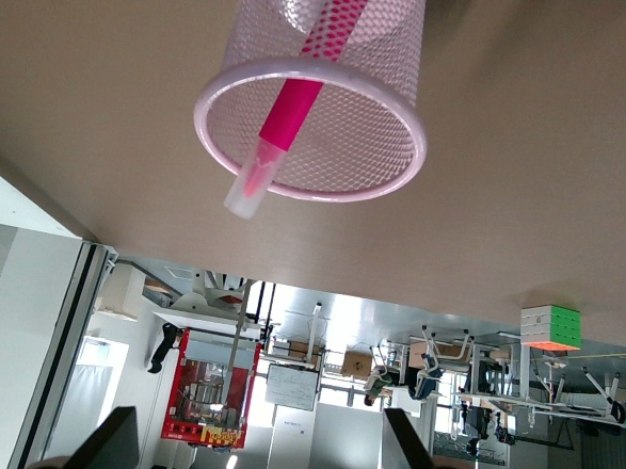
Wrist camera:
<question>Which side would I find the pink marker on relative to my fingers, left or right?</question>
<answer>right</answer>
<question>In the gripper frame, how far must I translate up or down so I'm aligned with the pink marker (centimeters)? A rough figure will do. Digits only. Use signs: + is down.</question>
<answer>-13</answer>
